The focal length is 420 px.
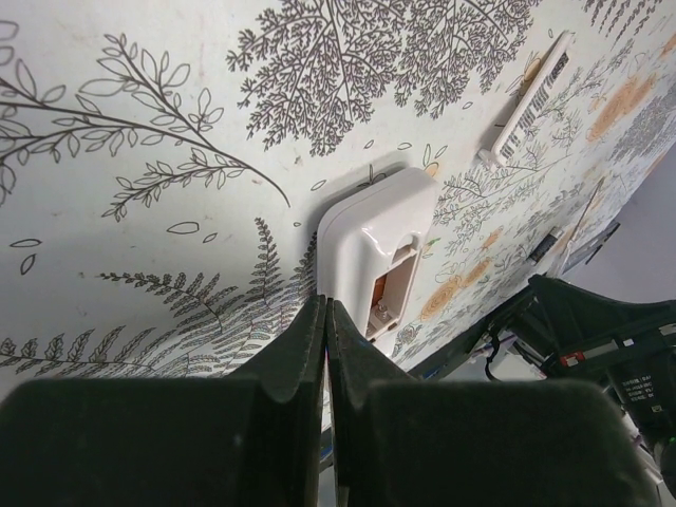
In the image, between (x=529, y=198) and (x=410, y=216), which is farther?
(x=529, y=198)

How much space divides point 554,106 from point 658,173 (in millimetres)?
556

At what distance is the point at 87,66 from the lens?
7.0 cm

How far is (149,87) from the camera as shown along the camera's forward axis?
3.08 inches

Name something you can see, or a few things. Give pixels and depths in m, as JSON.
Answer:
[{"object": "remote", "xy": [375, 248], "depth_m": 0.131}]

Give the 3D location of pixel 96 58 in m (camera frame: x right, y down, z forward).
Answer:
(-0.040, -0.034, 0.070)

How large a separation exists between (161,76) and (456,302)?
0.295 metres

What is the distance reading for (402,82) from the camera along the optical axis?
12.4 centimetres

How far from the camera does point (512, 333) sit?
532mm

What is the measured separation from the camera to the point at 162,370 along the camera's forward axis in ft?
0.450

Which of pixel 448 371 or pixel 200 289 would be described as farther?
pixel 448 371

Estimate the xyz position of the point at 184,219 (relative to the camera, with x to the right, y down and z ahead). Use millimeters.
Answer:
(-36, -10, 104)

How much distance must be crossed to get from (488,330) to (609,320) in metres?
0.145

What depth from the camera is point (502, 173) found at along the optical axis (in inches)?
8.68

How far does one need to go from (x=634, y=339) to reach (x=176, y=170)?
0.389 meters

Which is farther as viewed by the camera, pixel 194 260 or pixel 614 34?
pixel 614 34

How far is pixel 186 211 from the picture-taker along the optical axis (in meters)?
0.103

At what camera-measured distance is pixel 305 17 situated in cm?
9.0
